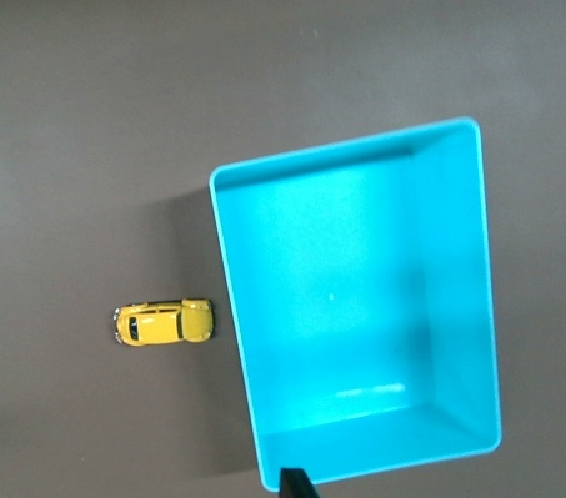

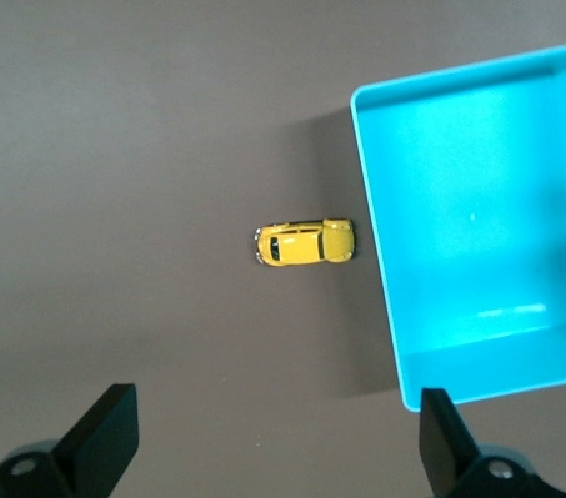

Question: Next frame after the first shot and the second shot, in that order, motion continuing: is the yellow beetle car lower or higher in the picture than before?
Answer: higher

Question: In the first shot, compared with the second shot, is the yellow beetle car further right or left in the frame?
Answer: left

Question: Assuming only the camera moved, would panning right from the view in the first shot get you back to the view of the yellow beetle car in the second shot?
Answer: no

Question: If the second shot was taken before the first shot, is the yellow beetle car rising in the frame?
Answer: no

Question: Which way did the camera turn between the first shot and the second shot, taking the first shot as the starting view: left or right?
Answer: left

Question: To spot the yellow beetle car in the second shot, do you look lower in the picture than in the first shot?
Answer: no

